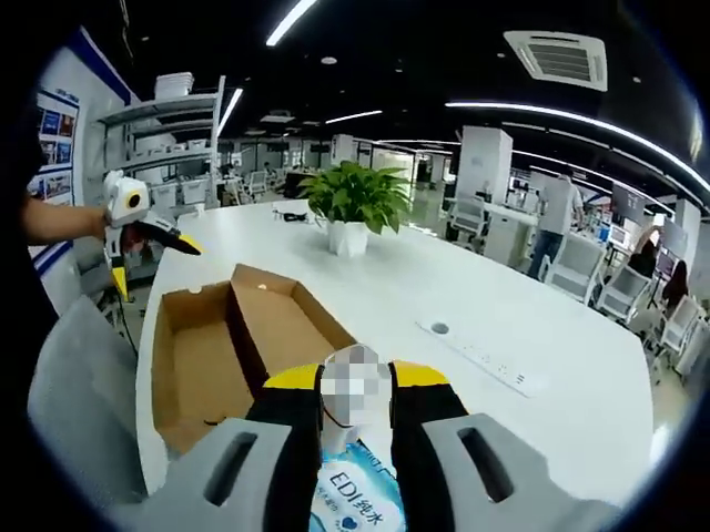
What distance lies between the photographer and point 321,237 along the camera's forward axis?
97.7 cm

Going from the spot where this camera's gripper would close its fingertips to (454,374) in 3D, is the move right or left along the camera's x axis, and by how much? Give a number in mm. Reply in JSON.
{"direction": "right", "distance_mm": 161}

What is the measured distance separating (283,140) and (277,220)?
593.2 centimetres

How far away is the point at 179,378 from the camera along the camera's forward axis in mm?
268

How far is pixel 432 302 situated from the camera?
573 mm

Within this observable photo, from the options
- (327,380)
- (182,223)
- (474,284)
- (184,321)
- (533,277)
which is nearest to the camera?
(327,380)

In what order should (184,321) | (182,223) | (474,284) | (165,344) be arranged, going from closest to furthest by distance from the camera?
(165,344) < (184,321) < (474,284) < (182,223)

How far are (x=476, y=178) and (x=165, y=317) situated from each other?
591.7 centimetres

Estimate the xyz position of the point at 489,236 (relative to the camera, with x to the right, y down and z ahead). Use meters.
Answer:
(1.792, -0.343, 2.762)

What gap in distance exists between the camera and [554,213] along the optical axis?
1.742 m

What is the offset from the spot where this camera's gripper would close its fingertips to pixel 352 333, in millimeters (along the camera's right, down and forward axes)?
(-19, 85, 320)

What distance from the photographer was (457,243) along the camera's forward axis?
334.6cm

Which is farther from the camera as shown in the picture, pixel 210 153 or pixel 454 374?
pixel 210 153

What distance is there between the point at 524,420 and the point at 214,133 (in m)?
2.673

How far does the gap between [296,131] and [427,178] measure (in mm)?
3933

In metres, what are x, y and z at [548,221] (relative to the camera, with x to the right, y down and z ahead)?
(2.039, -0.435, 1.829)

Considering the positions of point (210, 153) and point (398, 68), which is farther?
point (398, 68)

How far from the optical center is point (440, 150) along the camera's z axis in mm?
5485

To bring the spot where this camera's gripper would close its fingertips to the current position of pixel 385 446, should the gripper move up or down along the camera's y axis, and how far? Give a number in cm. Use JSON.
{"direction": "down", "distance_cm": 18.3}

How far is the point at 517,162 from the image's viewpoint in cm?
497.4

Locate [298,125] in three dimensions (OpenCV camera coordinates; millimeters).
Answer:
(-1624, -3895, 5728)

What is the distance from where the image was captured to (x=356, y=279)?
658mm

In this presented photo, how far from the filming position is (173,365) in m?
0.280

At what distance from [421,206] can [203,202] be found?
4.714 meters

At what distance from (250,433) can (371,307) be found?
0.493 m

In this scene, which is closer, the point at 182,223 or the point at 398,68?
the point at 182,223

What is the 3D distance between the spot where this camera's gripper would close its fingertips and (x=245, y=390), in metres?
0.278
